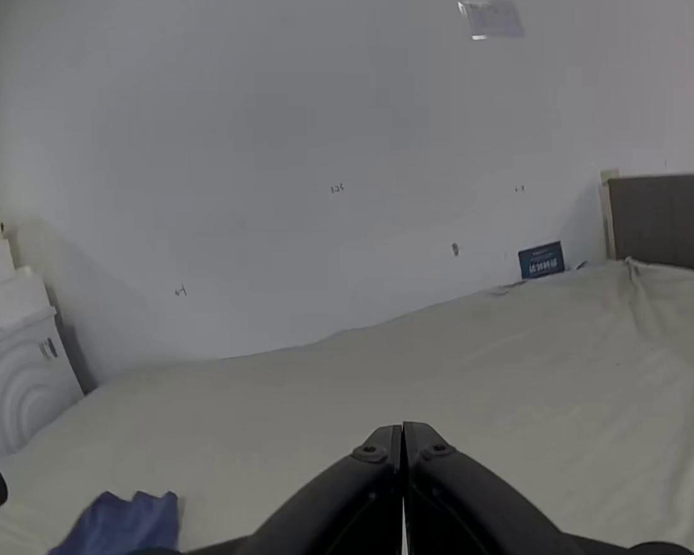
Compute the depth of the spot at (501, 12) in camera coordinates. 38.5in
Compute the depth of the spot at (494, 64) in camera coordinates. 40.2in
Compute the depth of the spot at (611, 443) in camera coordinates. 14.2in
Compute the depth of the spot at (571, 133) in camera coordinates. 41.2in
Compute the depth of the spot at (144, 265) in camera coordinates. 48.2in
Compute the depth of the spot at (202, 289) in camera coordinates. 48.2in
